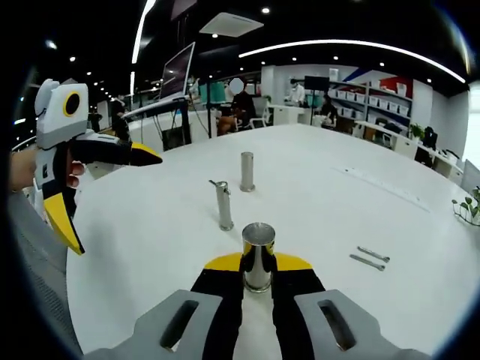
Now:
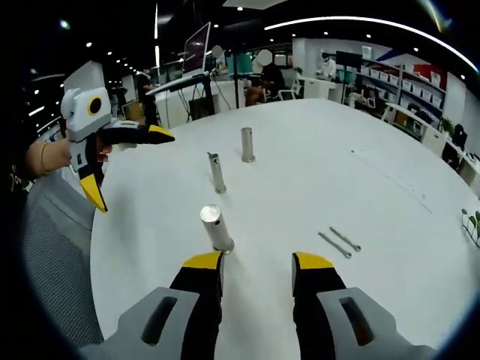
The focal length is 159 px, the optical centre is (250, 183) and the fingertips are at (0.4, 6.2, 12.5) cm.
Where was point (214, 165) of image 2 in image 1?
[222, 195]
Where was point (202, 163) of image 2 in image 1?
[194, 195]
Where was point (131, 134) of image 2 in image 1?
[109, 150]
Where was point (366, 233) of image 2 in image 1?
[388, 243]
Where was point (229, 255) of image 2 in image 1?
[262, 294]
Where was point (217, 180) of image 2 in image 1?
[223, 214]
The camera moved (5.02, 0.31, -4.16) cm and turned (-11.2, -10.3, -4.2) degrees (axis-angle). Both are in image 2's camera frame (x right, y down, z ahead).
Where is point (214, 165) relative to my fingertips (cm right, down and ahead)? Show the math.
In image 1: (222, 195)
Lens distortion: small
Corrected for the turn = (222, 195) rotated by (11.2, 10.3, 4.2) degrees = (251, 163)
Parallax in x = 251 - 214 = 37 px
Pixels from centre = 251 - 250 = 1 px
Depth = (focal length * move right - pixels from centre * move ahead) / parallax = (159 * 5.02 - 1 * (-4.16)) / 37 = (798.18 - (-4.16)) / 37 = 802.34 / 37 = 21.7 cm
Right of the camera = (x - centre x) * depth / focal length = (214 - 250) * 21.7 / 159 = -4.9 cm
Down from the camera = (y - centre y) * depth / focal length = (165 - 183) * 21.7 / 159 = -2.5 cm
Offset = (right, down, depth) - fingertips = (-4.9, -2.5, 21.7) - (0.4, 6.2, 12.5) = (-5.3, -8.7, 9.2) cm
Between the fingers? no
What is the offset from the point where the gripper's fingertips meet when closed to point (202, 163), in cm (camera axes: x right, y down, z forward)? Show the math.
In image 1: (194, 195)
Lens distortion: small
Corrected for the turn = (194, 195) rotated by (11.2, 10.3, 4.2) degrees = (225, 161)
Parallax in x = 225 - 202 = 23 px
Pixels from centre = 225 - 250 = -25 px
Depth = (focal length * move right - pixels from centre * move ahead) / parallax = (159 * 5.02 - (-25) * (-4.16)) / 23 = (798.18 - 104) / 23 = 694.18 / 23 = 30.2 cm
Right of the camera ≈ -9.5 cm
Down from the camera ≈ -3.8 cm
Offset = (right, down, depth) - fingertips = (-9.5, -3.8, 30.2) - (0.4, 6.2, 12.5) = (-9.9, -10.0, 17.7) cm
Between the fingers? no
